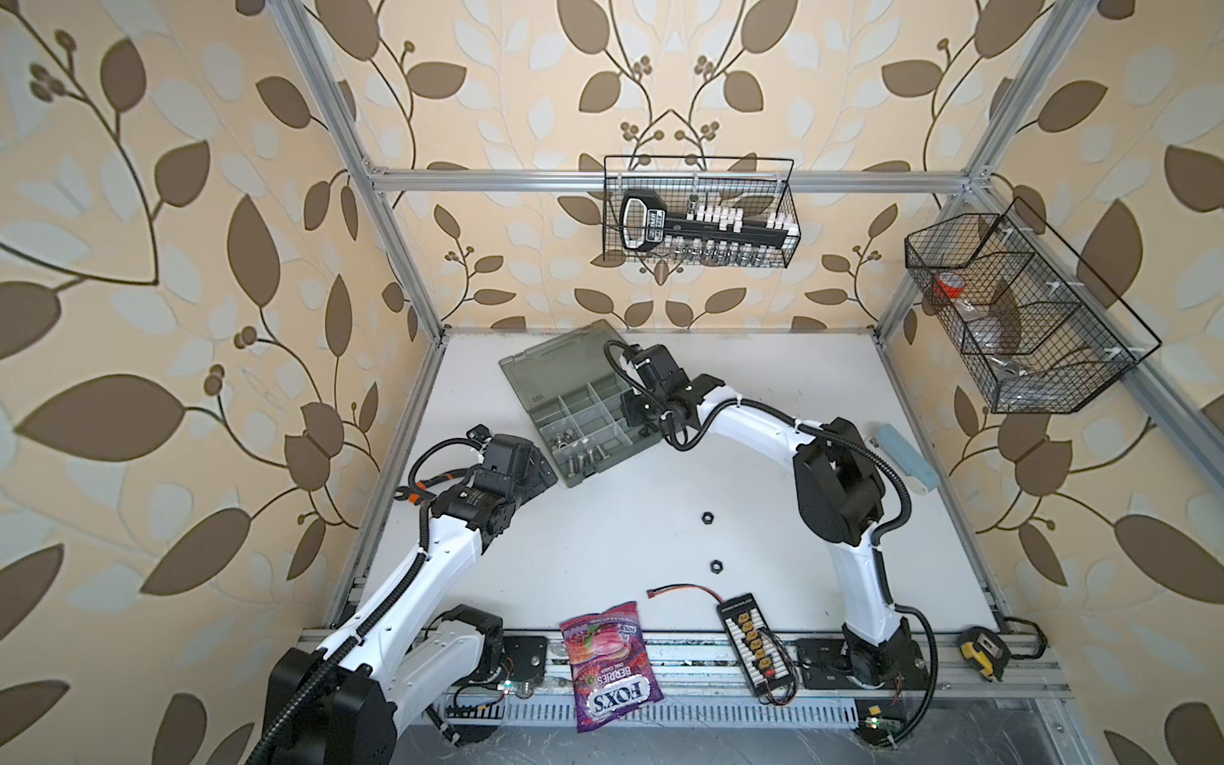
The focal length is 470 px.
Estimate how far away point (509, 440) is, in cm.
63.8
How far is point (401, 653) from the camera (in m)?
0.451
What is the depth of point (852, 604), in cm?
63.3
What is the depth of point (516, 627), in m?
0.805
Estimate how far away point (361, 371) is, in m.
0.952
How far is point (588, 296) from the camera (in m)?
1.182
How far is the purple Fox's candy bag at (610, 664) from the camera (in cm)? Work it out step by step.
Edges: (571, 676), (650, 653)
True size ≈ 12.8 cm
Size in pixels = √((650 - 571)² + (676 - 653)²) = 82 px
Depth = focal length · true size / size in pixels = 470 · 12.8 / 82 = 73.4 cm
